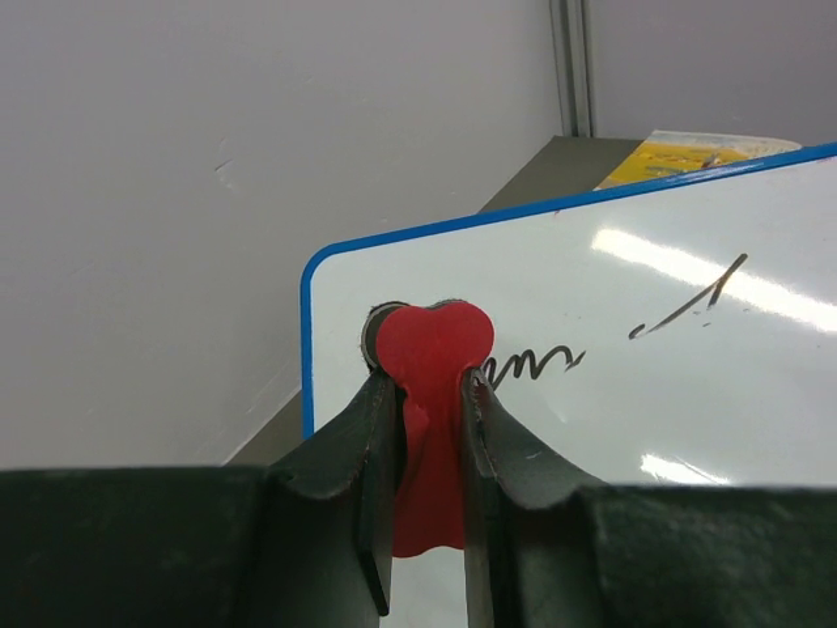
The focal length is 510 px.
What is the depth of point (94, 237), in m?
0.270
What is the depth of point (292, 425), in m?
0.379
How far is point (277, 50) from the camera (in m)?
0.325
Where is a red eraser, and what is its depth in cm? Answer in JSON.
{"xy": [425, 347], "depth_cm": 13.6}
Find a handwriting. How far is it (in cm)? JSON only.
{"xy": [716, 287], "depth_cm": 19.0}
